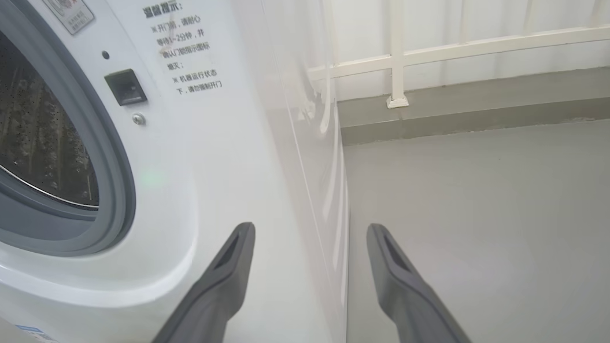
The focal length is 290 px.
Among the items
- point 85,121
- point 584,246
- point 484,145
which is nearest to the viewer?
point 85,121

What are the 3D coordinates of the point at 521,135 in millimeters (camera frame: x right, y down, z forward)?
(654, -110, 850)

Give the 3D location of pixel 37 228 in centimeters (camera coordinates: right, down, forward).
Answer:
(-32.8, 6.9, 32.6)

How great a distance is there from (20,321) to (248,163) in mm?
558

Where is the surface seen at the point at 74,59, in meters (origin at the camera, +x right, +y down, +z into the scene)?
(-0.152, -0.075, 0.183)

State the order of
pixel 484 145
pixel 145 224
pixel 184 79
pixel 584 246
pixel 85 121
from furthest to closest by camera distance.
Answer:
pixel 484 145, pixel 584 246, pixel 145 224, pixel 85 121, pixel 184 79

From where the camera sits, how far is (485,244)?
55.9 cm

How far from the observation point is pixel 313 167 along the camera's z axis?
27.1cm

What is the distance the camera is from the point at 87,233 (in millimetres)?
288

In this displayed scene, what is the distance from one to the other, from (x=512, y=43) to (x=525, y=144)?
30.2 centimetres

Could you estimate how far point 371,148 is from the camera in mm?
974

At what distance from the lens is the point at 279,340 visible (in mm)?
329

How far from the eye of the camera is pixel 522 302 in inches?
17.59

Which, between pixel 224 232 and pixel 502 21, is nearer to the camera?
pixel 224 232

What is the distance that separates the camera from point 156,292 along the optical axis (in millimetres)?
309

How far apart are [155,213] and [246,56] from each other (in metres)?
0.180

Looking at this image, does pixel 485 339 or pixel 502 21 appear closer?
pixel 485 339

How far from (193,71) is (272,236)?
132 mm

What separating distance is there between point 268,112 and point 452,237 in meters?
0.564

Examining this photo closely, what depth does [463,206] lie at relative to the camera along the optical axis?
0.661 metres

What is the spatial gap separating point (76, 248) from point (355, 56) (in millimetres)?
883

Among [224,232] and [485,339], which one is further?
[485,339]

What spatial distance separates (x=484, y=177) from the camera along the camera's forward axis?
0.729 metres
